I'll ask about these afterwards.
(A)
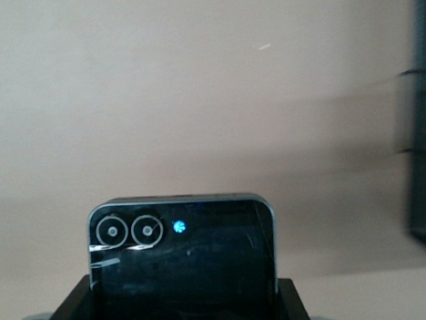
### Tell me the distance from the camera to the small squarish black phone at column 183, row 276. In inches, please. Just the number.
5.8

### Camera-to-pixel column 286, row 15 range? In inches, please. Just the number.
14.9

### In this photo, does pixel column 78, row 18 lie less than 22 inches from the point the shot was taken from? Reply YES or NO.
YES

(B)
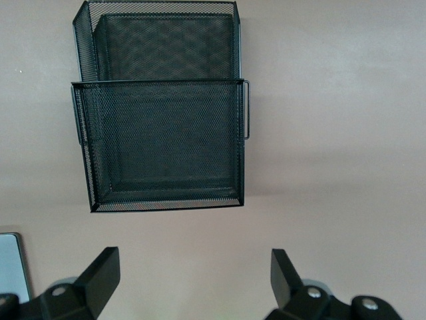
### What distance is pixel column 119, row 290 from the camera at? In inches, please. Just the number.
24.1

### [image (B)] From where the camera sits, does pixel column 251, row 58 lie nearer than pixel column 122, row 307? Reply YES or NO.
YES

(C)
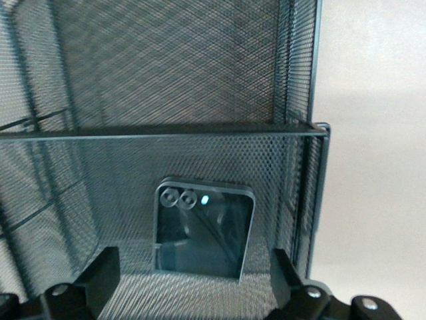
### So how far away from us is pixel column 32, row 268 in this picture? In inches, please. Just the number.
9.2

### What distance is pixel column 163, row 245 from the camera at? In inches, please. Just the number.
7.9

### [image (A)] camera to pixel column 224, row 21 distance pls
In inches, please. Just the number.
14.9

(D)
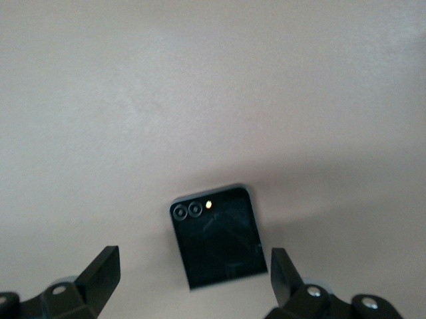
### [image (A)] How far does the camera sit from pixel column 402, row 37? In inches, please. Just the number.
15.2

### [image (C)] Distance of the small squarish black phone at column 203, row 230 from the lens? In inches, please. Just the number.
7.6

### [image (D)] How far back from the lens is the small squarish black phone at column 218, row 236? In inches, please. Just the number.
9.3

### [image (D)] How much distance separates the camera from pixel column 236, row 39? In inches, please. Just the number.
8.9

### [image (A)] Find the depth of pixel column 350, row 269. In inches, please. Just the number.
17.0

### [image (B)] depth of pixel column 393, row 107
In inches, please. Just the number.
22.0

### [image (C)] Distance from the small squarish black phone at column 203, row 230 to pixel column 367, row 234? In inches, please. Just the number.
11.2

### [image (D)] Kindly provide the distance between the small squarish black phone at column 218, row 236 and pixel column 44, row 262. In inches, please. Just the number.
6.7

